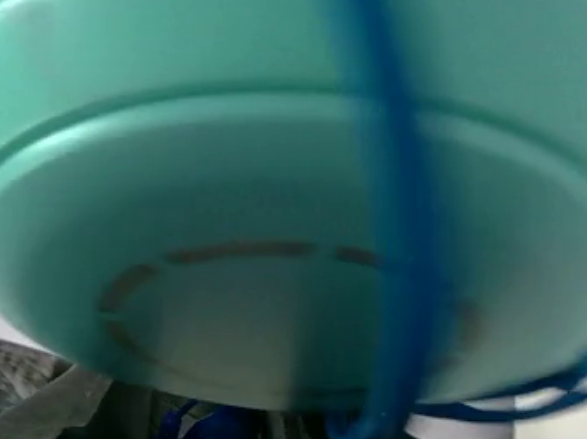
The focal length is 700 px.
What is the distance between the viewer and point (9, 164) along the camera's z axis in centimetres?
6.3

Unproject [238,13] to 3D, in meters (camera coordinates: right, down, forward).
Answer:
(-0.004, -0.016, 0.055)

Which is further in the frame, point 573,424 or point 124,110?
point 573,424

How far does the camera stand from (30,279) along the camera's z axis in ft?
0.246

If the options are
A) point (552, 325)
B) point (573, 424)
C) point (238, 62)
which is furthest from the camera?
point (573, 424)

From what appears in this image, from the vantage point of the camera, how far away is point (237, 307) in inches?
3.05

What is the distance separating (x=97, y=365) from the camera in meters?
0.091

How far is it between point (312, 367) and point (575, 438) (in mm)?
434

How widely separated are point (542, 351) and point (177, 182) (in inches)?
1.98

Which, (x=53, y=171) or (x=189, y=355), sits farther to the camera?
(x=189, y=355)

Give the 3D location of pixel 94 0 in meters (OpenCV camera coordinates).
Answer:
(-0.016, -0.018, 0.055)

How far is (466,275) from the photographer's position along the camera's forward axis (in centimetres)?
7.3

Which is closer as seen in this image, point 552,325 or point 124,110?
point 124,110

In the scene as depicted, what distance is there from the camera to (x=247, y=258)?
0.231 feet

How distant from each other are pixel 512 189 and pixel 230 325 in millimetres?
34

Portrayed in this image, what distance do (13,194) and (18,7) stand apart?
0.018 m

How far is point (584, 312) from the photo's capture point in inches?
3.20

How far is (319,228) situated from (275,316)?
0.052 ft

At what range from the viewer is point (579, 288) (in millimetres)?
77

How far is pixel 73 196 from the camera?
2.56 inches

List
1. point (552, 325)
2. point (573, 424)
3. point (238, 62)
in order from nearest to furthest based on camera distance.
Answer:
point (238, 62) < point (552, 325) < point (573, 424)

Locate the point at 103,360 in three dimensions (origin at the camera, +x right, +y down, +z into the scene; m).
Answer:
(-0.025, 0.019, 0.089)
